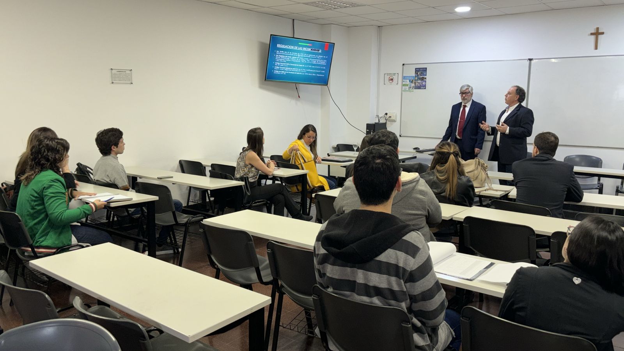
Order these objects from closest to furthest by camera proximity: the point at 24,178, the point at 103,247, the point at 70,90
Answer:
the point at 103,247, the point at 24,178, the point at 70,90

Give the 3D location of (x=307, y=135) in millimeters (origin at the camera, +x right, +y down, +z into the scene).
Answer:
(-51, -499, 5855)

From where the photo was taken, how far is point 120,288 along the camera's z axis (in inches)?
74.9

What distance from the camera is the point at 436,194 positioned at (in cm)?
364

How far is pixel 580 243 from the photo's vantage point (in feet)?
4.96

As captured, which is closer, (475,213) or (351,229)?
(351,229)

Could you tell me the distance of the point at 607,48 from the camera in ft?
20.6

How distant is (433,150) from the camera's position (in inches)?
295

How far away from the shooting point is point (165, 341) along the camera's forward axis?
1944 millimetres

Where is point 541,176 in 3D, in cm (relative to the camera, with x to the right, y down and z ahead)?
(176, 0, 359)

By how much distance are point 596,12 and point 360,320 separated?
653 cm

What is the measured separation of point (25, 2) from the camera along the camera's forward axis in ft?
15.1

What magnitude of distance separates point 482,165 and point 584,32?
3.63 m

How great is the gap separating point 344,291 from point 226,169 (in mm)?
3988

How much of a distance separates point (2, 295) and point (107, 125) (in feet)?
8.25

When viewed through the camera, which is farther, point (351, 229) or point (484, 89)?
point (484, 89)

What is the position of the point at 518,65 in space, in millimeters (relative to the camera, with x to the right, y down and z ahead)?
(3071, -1636, 6992)

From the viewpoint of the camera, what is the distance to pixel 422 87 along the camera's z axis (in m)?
7.96

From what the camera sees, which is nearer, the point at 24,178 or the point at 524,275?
the point at 524,275

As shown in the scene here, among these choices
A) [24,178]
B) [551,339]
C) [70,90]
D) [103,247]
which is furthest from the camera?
[70,90]

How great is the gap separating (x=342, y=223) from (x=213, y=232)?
50.7 inches

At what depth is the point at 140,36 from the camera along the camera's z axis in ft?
18.4

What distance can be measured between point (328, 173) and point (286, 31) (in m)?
2.36
